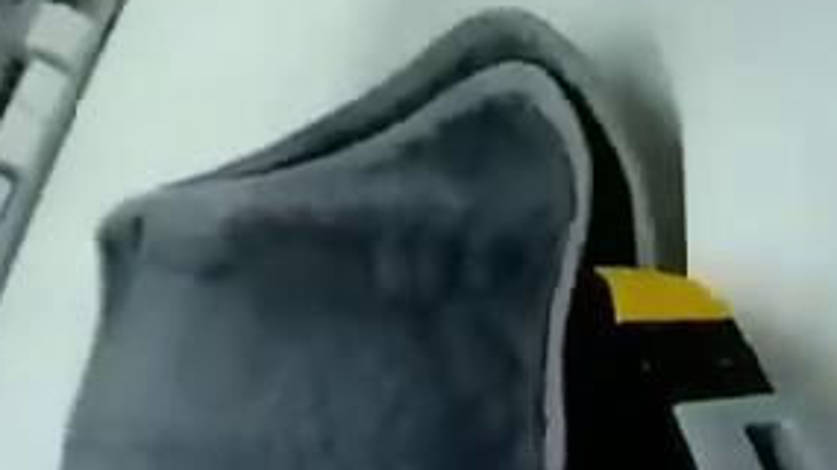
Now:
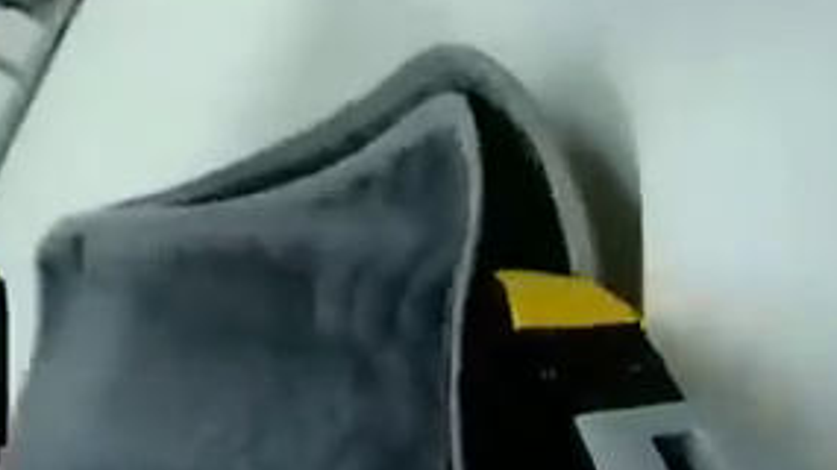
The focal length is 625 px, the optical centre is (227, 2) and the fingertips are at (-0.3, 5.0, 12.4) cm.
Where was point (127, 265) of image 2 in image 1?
[185, 242]
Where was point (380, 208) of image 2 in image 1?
[432, 172]
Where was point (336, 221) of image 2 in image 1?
[388, 186]
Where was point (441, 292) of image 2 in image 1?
[509, 258]
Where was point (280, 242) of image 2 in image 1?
[333, 209]
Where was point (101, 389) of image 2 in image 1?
[165, 363]
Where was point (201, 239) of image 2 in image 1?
[254, 211]
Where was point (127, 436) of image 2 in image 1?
[193, 408]
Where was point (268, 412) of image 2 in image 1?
[330, 374]
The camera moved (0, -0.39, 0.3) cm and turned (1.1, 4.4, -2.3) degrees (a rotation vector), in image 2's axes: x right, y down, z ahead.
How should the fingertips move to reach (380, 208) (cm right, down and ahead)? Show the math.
Same point in image 1: (432, 172)
Lens distortion: significant, but it mostly cancels in the depth
With the camera's turn undone = (432, 172) rotated by (-1.1, -4.4, 2.3) degrees = (374, 188)
Disparity in y = 188 - 208 = -20 px
Pixels from centre = 188 - 2 = 186 px
Depth = (focal length * move down - pixels from centre * move ahead) / disparity = (625 * (-0.39) - 186 * 0.3) / (-20) = (-243.75 - 55.8) / (-20) = -299.55 / (-20) = 15.0 cm
Right of the camera: about 3.9 cm
Down from the camera: about 5.2 cm
Offset = (right, down, depth) - fingertips = (3.9, 5.2, 15.0) - (-0.3, 5.0, 12.4) = (4.2, 0.2, 2.6) cm
Would the fingertips close on that exact spot? no
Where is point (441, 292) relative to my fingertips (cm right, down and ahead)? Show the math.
Same point in image 1: (509, 258)
Lens distortion: too large to triangulate
Estimated depth: about 13.0 cm
Right of the camera: about 5.1 cm
Down from the camera: about 6.8 cm
Offset = (right, down, depth) - fingertips = (5.1, 6.8, 13.0) - (-0.3, 5.0, 12.4) = (5.4, 1.8, 0.6) cm
Would the fingertips close on that exact spot? no
